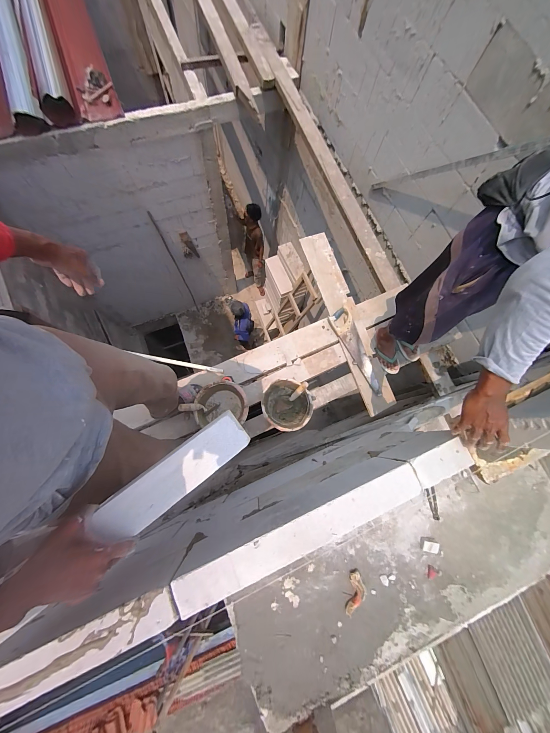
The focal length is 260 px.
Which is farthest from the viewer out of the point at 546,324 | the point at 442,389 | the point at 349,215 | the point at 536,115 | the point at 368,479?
the point at 349,215

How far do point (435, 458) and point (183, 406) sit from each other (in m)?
0.962

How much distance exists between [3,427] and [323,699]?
1.775 m

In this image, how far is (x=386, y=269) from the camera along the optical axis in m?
1.749

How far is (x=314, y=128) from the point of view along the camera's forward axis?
83.30 inches

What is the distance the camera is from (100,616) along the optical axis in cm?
52.0

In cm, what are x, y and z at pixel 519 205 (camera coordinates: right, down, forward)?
(59.1, -38.8, 61.7)

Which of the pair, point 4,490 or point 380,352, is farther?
point 380,352

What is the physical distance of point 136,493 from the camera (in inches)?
17.83

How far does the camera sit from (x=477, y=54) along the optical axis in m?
1.111

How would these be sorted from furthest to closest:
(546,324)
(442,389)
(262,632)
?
(442,389)
(262,632)
(546,324)

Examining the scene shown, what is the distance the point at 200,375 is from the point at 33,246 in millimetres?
970

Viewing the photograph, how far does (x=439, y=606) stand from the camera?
1267 mm

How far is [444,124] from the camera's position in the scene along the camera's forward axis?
132.1 centimetres

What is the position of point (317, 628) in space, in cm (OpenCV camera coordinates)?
(20.0, 124.2, 121.1)

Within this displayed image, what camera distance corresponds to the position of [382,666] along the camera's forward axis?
3.886 ft

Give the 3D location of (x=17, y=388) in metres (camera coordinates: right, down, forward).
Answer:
(-0.269, 0.023, 0.266)

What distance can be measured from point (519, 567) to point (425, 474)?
1388mm

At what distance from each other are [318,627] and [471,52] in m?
2.709

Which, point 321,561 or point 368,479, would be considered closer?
point 368,479

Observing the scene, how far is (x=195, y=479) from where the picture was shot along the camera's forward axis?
47.2 centimetres

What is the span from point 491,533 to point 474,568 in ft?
0.705

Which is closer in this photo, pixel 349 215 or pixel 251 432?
pixel 251 432
